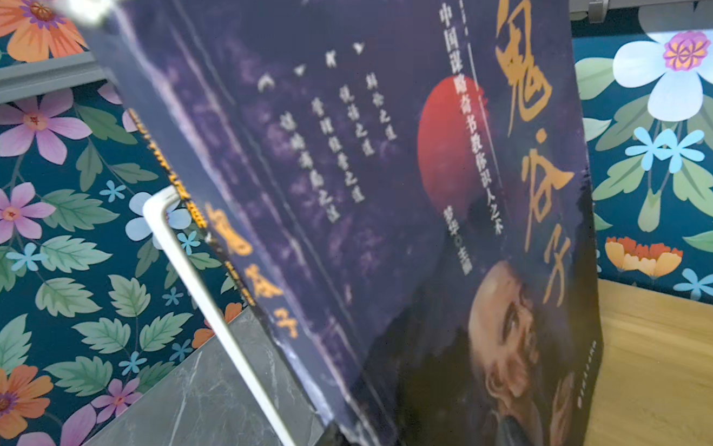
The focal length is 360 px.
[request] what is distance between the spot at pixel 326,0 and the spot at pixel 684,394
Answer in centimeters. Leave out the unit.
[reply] 24.2
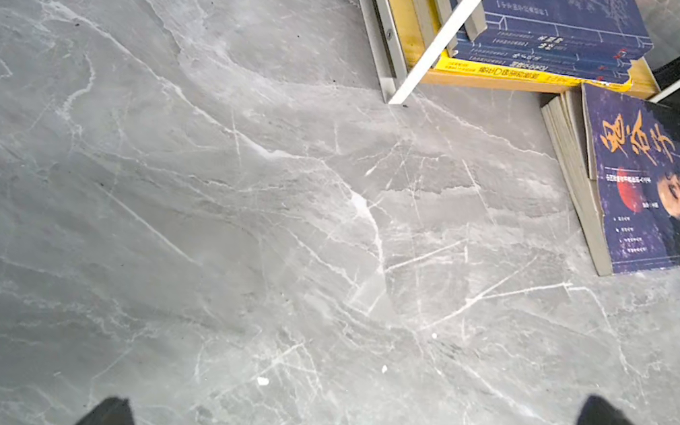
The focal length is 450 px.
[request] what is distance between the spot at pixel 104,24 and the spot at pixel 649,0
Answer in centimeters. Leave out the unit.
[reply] 64.5
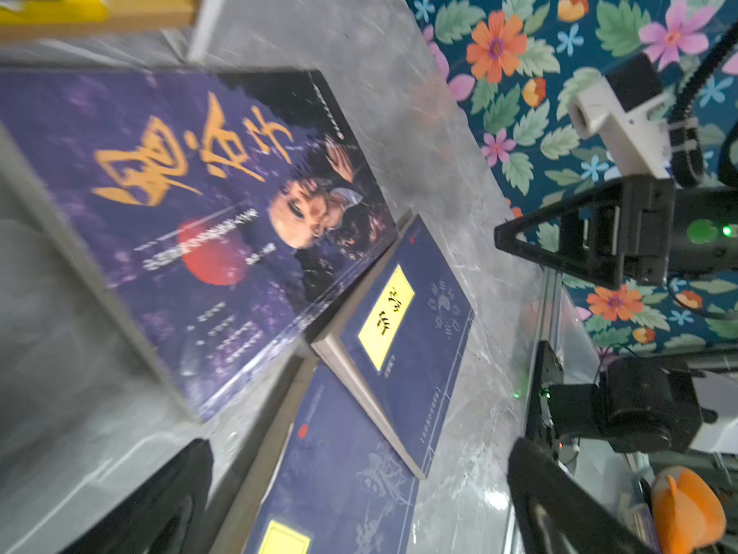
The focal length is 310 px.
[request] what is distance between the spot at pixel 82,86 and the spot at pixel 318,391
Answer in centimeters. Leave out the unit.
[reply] 17.5
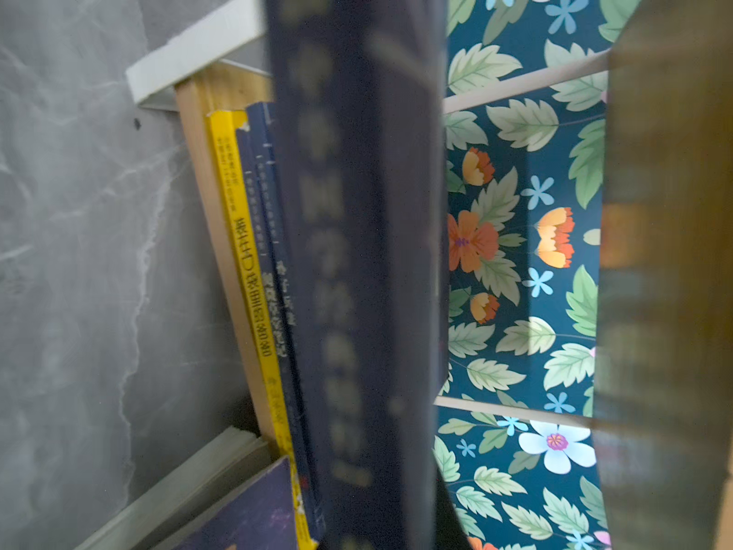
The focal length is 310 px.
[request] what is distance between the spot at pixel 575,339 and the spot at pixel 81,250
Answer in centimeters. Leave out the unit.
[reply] 41.4
